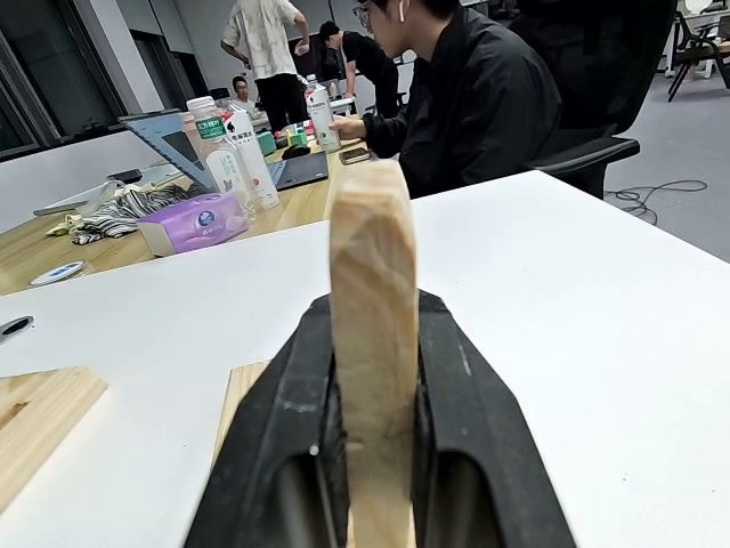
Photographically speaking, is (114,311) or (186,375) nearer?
(186,375)

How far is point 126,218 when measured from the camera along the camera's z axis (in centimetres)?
77.9

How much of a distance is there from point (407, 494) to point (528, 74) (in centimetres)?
81.3

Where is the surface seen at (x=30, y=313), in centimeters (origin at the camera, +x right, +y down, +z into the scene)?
(-43.5, 3.6, 43.8)

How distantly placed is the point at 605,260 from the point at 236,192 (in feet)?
1.795

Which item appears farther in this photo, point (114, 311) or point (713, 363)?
point (114, 311)

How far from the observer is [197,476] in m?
0.190

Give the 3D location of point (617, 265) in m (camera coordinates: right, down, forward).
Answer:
(0.197, -0.016, 0.280)

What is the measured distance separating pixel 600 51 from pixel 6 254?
1503 mm

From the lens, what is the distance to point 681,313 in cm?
22.3

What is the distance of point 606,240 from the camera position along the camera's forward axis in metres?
0.316

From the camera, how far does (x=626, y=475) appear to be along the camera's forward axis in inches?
5.89

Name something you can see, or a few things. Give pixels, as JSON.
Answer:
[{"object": "wooden stick", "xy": [371, 218]}]

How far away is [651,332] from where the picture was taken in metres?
0.214

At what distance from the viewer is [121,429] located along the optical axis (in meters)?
0.231

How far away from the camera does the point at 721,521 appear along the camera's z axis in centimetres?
12.7

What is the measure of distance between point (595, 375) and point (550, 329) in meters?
0.043

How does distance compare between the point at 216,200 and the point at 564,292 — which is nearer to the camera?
the point at 564,292
